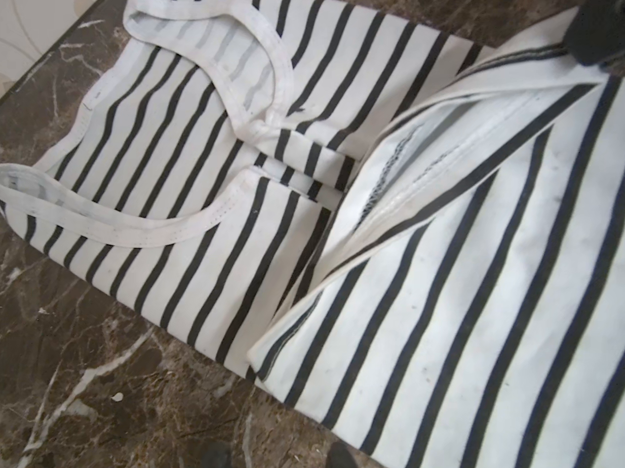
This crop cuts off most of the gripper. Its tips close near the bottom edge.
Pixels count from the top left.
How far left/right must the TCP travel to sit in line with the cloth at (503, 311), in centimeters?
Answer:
right by 10.2 centimeters
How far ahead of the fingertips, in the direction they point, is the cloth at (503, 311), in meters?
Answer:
0.067 meters
